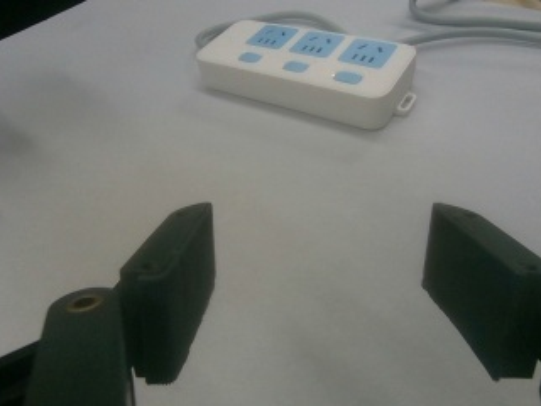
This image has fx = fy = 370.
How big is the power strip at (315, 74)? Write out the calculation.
Real size ≈ 17.2 cm
Endpoints: (196, 55), (410, 90)
Size in the image = √((410 − 196)² + (90 − 55)²) = 217 px
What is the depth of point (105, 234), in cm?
23.2
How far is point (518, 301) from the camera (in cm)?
6.8
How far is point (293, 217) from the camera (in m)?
0.221
